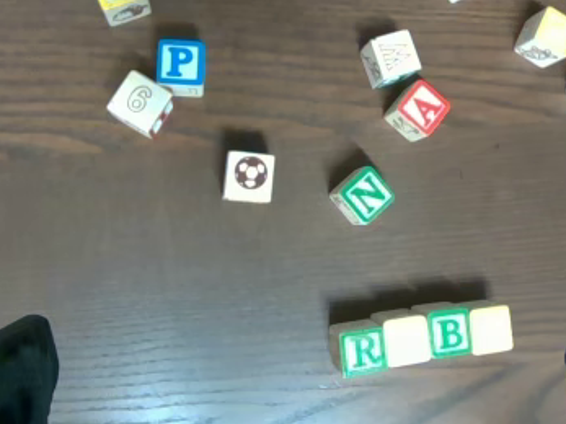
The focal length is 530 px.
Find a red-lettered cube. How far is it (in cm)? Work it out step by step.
Location: (418, 113)
Endpoints: (400, 133), (437, 91)
Apparent size = sqrt((437 - 400)^2 + (133 - 91)^2) = 56 px
Actual size: about 3.9 cm
Depth = focal length * actual size / apparent size = 530 * 3.9 / 56 = 36.9 cm
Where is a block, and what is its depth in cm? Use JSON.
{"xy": [548, 36], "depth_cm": 39.4}
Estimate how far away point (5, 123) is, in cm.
34.5
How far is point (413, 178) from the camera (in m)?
0.39
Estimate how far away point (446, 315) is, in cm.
35.2
